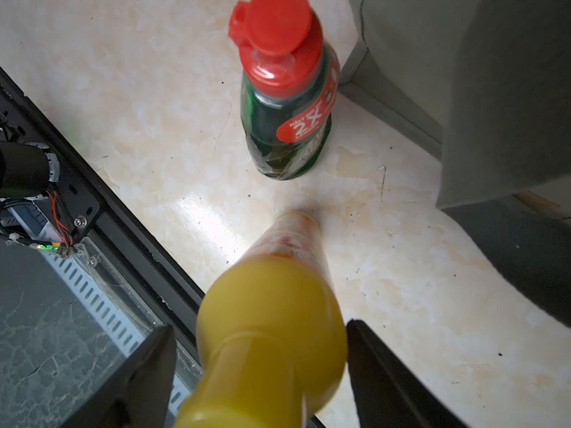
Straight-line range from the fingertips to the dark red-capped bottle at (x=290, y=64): 94 mm.
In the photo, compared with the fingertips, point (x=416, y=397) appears lower.
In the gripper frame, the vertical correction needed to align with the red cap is 96 mm up.
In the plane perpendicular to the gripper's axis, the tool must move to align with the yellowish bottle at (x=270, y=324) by 3 mm to the right and 23 mm up.
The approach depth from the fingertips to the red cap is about 31 mm.
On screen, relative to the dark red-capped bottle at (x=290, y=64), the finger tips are lower.
